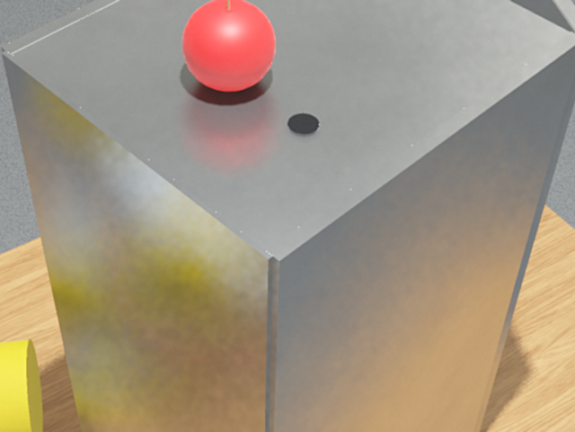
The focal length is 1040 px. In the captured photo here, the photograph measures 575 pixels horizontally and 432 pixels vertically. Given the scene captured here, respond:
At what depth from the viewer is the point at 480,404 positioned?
109.7 centimetres

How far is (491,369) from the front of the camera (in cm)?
106.6

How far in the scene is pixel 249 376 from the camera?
706 millimetres

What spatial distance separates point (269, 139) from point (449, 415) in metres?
0.468

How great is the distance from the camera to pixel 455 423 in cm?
106.4

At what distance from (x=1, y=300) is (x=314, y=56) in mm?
709

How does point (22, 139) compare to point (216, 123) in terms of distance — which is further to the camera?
point (22, 139)

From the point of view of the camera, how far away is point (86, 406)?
1019 millimetres

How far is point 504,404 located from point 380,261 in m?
0.569

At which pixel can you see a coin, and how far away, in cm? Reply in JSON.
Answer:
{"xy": [303, 124], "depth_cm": 68.3}

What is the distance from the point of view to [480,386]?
3.474 ft

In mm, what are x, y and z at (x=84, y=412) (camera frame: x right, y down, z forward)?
(-201, 195, 1035)

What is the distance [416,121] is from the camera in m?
0.691

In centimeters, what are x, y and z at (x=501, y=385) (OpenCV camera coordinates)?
(25.3, 20.0, 122.9)

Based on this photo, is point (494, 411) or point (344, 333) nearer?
point (344, 333)

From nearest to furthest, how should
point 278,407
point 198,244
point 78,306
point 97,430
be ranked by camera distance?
1. point 198,244
2. point 278,407
3. point 78,306
4. point 97,430

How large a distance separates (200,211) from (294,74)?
143 millimetres

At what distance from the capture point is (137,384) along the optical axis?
878mm
